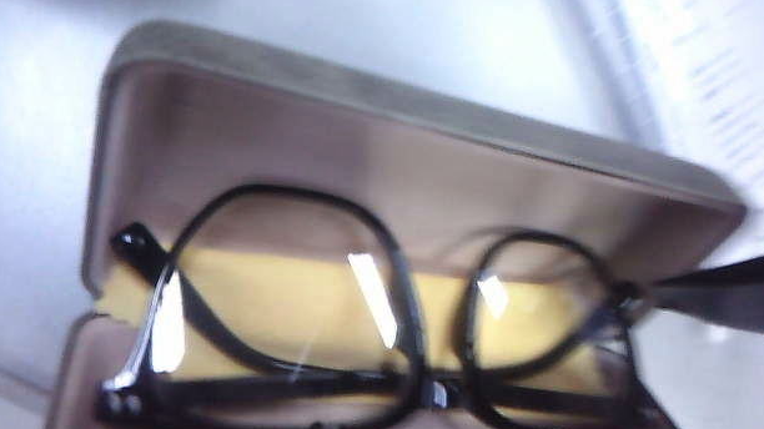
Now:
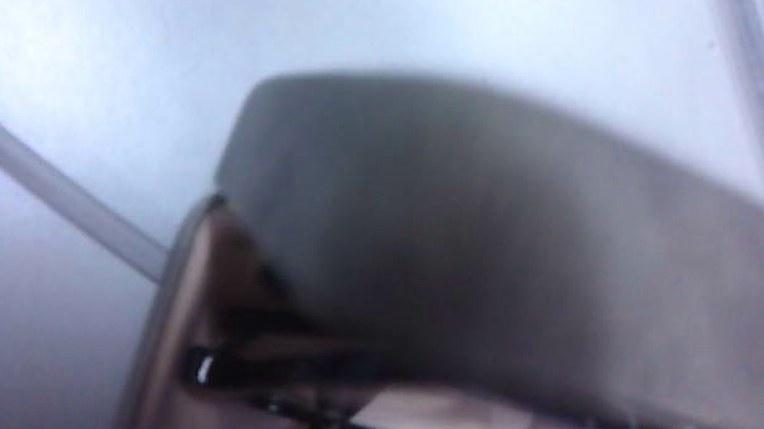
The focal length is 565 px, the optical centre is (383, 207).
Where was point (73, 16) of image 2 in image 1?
[28, 158]
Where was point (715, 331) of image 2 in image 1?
hidden
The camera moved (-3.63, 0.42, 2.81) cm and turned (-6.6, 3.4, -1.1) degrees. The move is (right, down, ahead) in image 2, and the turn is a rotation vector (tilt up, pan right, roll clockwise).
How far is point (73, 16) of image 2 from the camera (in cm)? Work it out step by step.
Same point in image 1: (28, 158)
Lens distortion: small
Corrected for the turn = (28, 158) rotated by (6.6, -3.4, 1.1) degrees = (-26, 80)
Disparity in x = -26 - 73 = -99 px
Pixels from centre = -26 - 383 = -409 px
Depth = (focal length * move right - pixels from centre * move ahead) / disparity = (565 * (-3.63) - (-409) * 2.81) / (-99) = (-2050.95 - (-1149.29)) / (-99) = -901.66 / (-99) = 9.1 cm
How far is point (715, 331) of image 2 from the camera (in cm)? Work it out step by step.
Same point in image 1: hidden, so can't triangulate
Depth by eye ~ 17.7 cm
